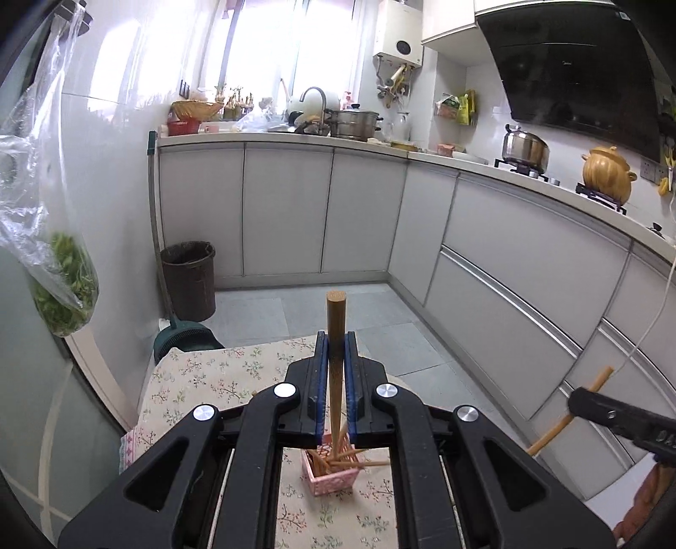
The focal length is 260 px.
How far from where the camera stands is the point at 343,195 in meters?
1.227

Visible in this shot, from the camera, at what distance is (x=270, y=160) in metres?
1.040

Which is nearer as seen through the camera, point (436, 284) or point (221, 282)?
point (436, 284)

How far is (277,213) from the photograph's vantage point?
3.842 ft

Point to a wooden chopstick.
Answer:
[336, 321]

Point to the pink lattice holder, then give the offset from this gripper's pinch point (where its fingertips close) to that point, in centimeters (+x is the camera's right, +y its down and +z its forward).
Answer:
[331,476], offset (-0.9, 22.8, 13.8)

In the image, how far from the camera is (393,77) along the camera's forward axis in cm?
135.9

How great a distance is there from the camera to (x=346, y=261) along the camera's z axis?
55.82 inches

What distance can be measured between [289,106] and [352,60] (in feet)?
2.365

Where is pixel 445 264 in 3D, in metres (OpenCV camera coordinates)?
(0.459, -0.049, 1.048)

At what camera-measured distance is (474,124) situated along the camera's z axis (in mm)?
1328

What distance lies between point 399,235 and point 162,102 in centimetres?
138.4

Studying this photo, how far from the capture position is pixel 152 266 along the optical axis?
889 millimetres

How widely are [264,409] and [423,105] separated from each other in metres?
1.892

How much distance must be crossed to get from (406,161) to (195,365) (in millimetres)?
1281

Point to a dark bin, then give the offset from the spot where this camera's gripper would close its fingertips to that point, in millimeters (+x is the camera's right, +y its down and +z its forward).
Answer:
(188, 279), offset (-588, -22, 777)

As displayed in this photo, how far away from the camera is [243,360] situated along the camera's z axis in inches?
21.57

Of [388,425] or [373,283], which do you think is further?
[373,283]

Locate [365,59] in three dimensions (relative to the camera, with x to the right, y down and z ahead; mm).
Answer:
(187, -1493, 1325)

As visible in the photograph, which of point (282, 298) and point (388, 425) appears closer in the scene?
point (388, 425)
